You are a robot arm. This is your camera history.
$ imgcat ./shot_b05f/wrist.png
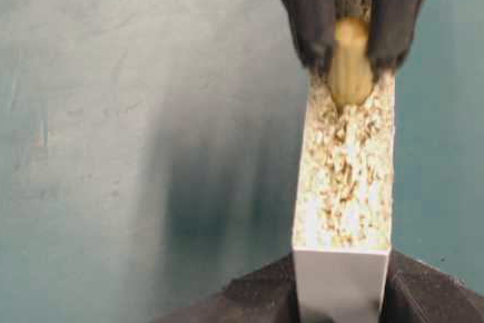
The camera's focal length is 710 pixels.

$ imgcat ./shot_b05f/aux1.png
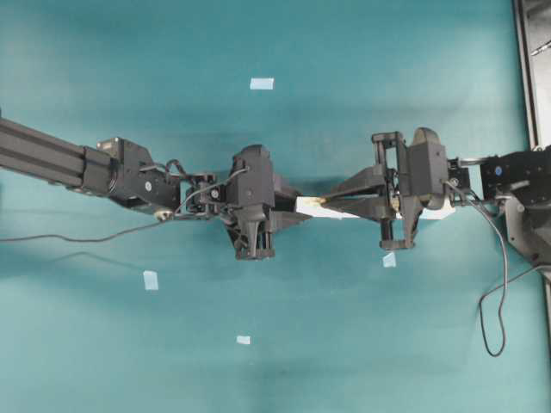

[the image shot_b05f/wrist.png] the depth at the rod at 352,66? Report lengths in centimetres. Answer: 11.7
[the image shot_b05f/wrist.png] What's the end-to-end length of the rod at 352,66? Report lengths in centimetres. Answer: 1.4
